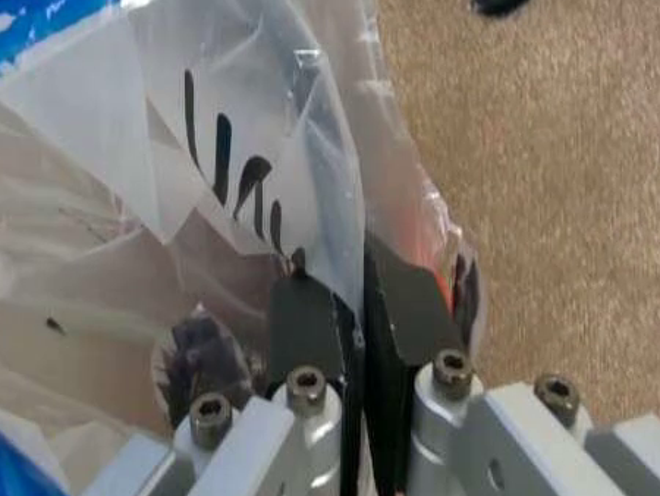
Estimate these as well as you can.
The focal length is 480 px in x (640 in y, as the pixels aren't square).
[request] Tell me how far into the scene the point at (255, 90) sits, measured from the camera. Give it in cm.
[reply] 11.7 cm.
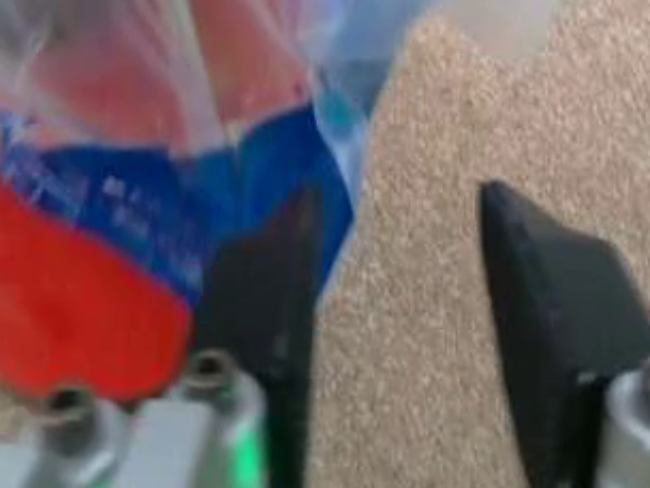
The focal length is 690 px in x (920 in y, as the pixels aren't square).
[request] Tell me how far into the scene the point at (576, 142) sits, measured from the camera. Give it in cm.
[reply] 38.0 cm.
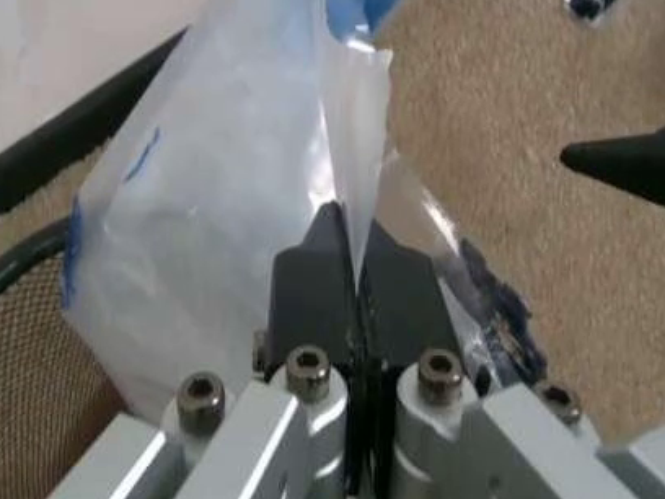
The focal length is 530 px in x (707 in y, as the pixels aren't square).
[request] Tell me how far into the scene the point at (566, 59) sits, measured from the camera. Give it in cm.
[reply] 51.5 cm.
